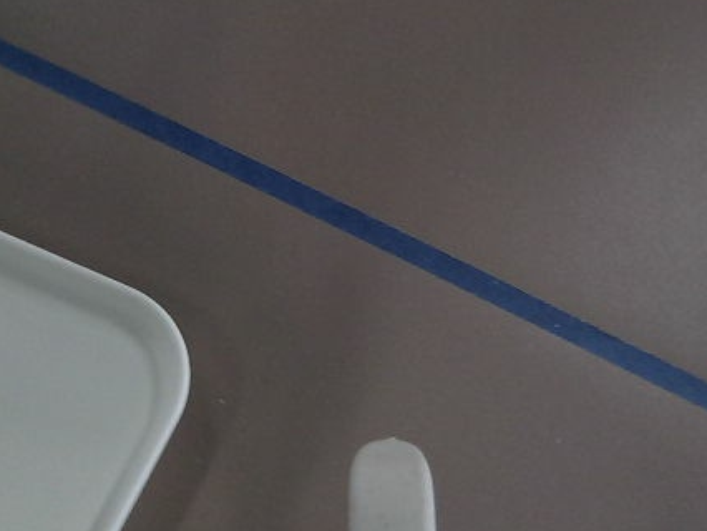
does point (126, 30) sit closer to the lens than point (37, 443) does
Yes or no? No.
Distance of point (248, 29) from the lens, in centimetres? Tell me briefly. Maybe 30.8 centimetres.
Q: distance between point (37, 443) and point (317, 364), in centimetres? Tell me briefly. About 9.5 centimetres, straight-line.
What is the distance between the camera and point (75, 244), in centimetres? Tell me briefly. About 26.9 centimetres from the camera.
